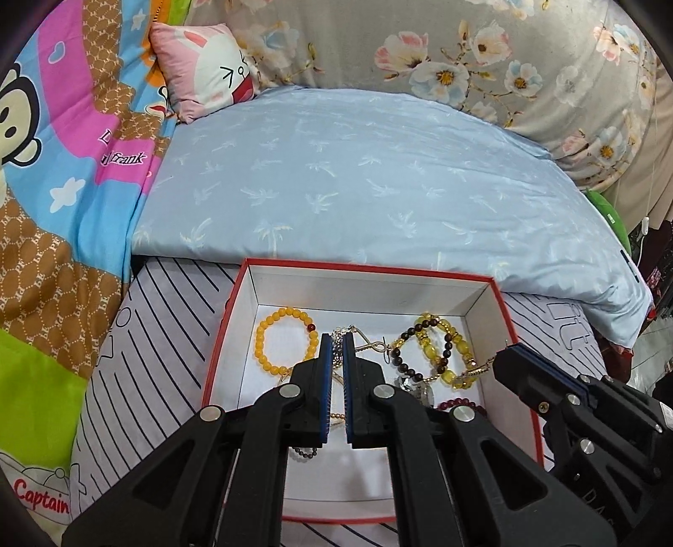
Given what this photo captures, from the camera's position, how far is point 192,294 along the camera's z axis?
0.25 m

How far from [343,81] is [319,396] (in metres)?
0.99

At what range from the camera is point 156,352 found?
197 millimetres

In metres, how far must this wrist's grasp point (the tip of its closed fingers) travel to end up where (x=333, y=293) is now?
0.10

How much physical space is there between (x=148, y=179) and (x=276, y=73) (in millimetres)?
716

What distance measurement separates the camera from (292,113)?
22.38 inches

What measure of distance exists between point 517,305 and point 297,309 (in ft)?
0.90

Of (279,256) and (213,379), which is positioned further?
(279,256)

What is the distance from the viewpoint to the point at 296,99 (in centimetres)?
65.9

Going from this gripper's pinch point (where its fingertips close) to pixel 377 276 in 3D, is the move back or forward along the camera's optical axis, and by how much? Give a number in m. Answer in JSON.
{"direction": "forward", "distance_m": 0.085}

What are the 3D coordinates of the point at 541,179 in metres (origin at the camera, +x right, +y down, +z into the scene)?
(0.633, -0.287, 0.571)

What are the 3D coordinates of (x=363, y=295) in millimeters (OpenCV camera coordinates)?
(24, 20, 233)

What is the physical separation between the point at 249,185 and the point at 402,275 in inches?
9.36

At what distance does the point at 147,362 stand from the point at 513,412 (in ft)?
1.08

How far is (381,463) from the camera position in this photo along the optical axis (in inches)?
6.30

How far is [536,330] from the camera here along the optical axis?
250 mm

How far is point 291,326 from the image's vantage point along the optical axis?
0.24 meters

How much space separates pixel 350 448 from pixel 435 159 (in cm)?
50.8

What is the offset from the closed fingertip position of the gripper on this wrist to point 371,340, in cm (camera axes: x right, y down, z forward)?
(3.3, 2.8, 10.5)

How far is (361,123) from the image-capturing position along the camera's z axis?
0.56 metres

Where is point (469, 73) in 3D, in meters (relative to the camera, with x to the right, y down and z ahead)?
(0.479, -0.720, 0.633)

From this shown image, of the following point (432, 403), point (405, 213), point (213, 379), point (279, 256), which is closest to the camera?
point (213, 379)

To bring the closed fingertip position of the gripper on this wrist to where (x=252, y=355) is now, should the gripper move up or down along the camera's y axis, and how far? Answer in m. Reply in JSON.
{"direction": "down", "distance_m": 0.038}

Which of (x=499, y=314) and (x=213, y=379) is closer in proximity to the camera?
(x=213, y=379)

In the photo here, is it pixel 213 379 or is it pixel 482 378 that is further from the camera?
pixel 482 378

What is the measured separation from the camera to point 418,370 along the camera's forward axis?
217 mm

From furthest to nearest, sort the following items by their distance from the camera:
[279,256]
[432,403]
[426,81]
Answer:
[426,81] > [279,256] > [432,403]
